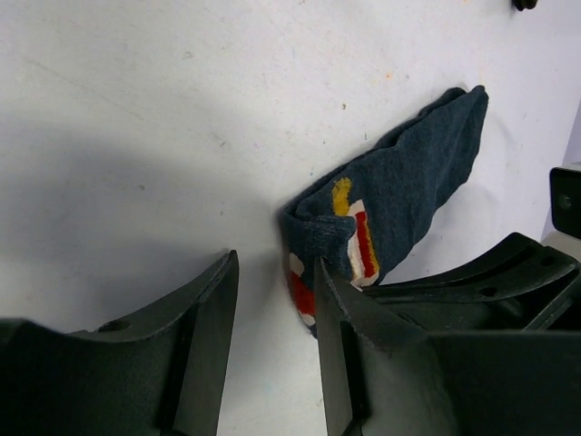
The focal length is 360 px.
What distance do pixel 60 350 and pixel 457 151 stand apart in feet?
0.855

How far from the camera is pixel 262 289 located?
171mm

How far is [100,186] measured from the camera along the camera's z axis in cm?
11.2

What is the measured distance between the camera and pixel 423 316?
0.189m

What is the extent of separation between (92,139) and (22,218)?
0.097 feet

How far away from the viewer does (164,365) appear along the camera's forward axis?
0.211ft

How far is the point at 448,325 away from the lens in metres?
0.185

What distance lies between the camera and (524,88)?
380 mm

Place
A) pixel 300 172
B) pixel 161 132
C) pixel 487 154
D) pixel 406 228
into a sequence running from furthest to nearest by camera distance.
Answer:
pixel 487 154 → pixel 406 228 → pixel 300 172 → pixel 161 132

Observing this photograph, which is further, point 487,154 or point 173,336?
point 487,154

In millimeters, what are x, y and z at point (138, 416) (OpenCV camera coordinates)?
(-26, 34, 60)

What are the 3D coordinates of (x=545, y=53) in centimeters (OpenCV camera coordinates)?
(29.5, -19.3, 40.6)

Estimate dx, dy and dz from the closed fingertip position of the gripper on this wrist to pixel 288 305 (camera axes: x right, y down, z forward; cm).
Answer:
(0.5, 2.7, 3.7)

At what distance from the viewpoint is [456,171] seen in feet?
0.833

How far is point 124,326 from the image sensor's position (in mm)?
74

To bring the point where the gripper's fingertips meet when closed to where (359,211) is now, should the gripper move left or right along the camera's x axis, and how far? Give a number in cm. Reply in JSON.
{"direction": "right", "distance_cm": 4.5}

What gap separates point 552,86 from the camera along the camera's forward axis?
0.457 meters

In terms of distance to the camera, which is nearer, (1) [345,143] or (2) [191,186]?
(2) [191,186]

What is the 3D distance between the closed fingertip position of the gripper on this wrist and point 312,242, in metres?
0.021

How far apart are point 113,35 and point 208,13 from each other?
3.5cm

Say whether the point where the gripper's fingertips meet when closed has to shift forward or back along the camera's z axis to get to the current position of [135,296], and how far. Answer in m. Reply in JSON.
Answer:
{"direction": "back", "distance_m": 0.022}

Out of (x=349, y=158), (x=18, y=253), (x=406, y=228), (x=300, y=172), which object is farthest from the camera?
(x=406, y=228)

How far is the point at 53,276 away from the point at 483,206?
0.378 metres

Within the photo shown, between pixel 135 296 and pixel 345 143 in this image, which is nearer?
pixel 135 296

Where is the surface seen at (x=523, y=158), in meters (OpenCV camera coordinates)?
(0.288, -0.076, 0.433)

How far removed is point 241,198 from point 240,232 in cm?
1.5

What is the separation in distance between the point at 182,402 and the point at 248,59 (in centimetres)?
12.0
